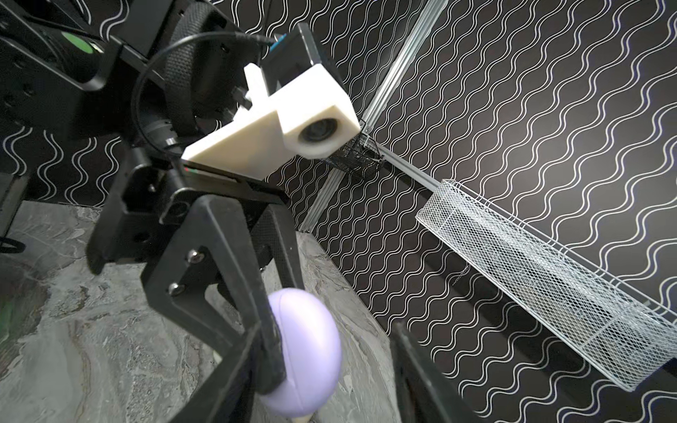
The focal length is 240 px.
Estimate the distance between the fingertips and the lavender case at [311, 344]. Estimated at 0.012 m.
